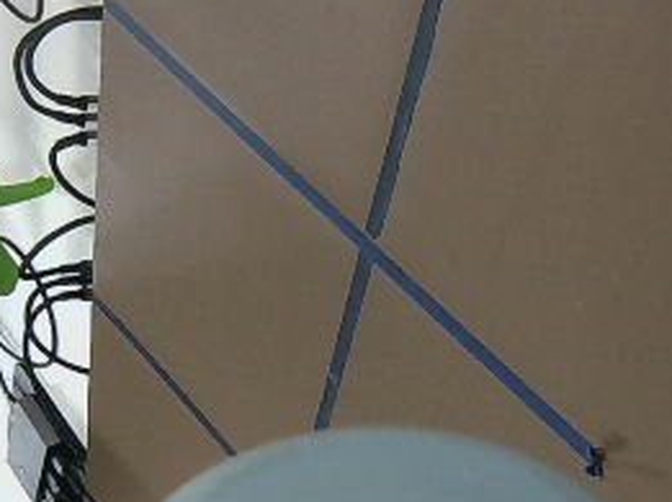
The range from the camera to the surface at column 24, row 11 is 92.6 centimetres.
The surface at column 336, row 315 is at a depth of 63.2 centimetres.
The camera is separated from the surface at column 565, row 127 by 46.7 centimetres.
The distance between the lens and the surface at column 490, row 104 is 49.4 centimetres.
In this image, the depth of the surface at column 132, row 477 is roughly 93.2 centimetres.
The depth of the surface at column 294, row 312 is 66.4 centimetres.
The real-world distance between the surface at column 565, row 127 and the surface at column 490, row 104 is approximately 3.9 centimetres.
